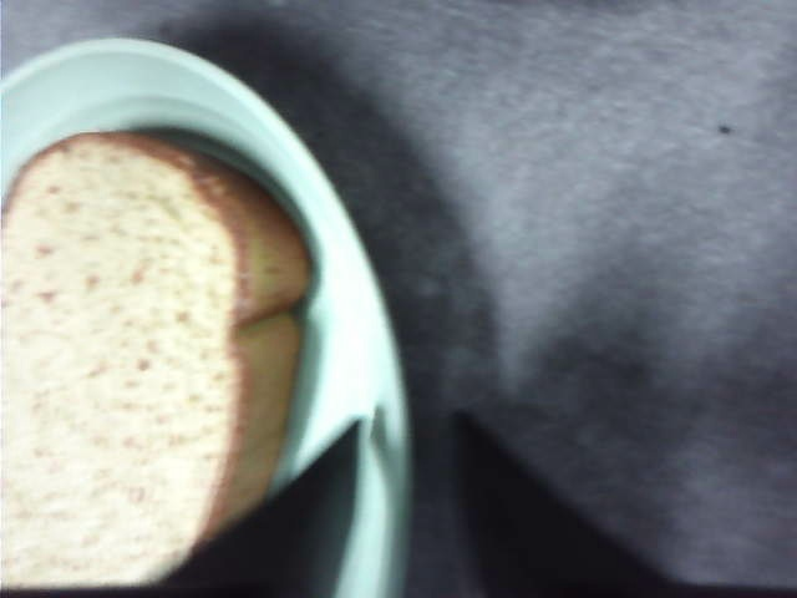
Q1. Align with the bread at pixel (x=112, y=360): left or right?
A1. left

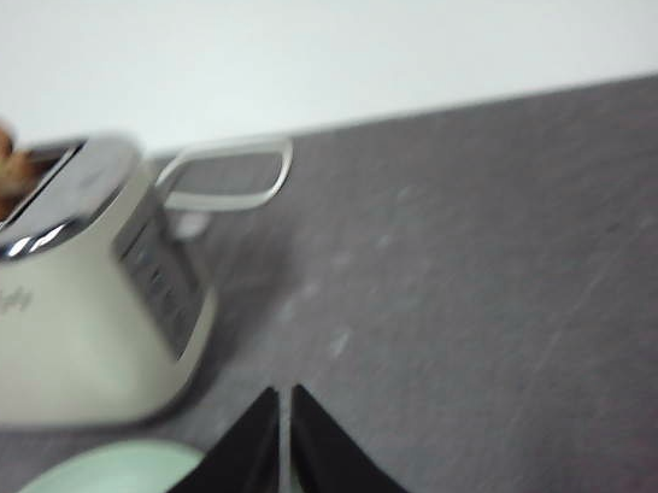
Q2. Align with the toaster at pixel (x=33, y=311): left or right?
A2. left

